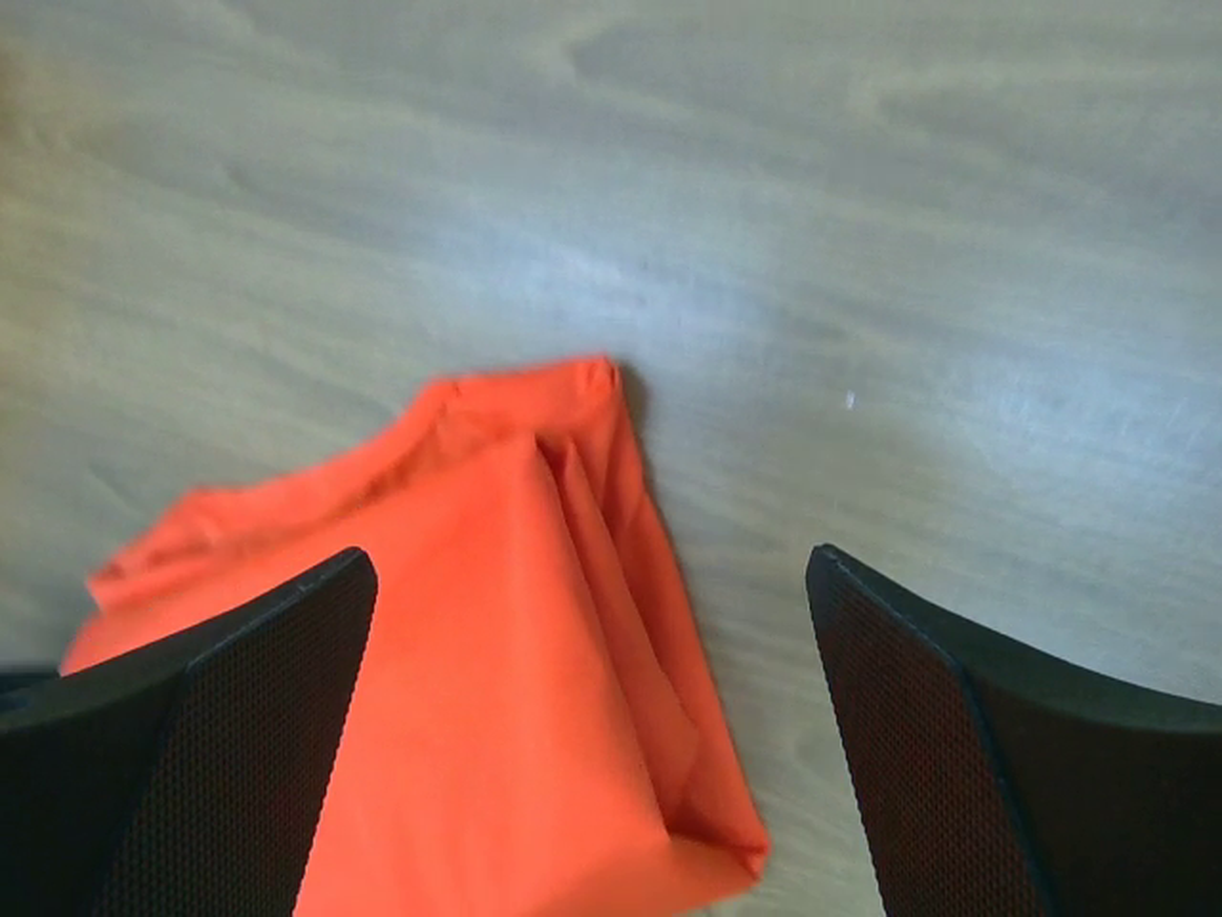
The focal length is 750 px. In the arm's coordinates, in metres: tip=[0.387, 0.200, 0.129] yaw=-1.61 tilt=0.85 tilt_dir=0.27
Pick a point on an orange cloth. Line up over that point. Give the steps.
Orange cloth: at (537, 763)
Where the gripper would land: (711, 495)
Gap right in the picture ≈ -0.039 m
Gap up in the picture ≈ -0.075 m
Picture right, in the arm's axes = (cos(yaw), sin(yaw)) = (cos(-1.61), sin(-1.61)) = (-0.039, -0.999)
Picture up, in the arm's axes = (-sin(yaw), cos(yaw)) = (0.999, -0.039)
Move = gap right · picture right + gap up · picture up = -0.039 · (-0.039, -0.999) + (-0.075) · (0.999, -0.039) = (-0.073, 0.042) m
Goal = tip + move = (0.387, 0.200) + (-0.073, 0.042) = (0.314, 0.242) m
Distance to move = √((-0.073)² + 0.042²) = 0.084 m
Lined up to begin with (within 0.02 m)? 0.084 ≥ 0.02, so no
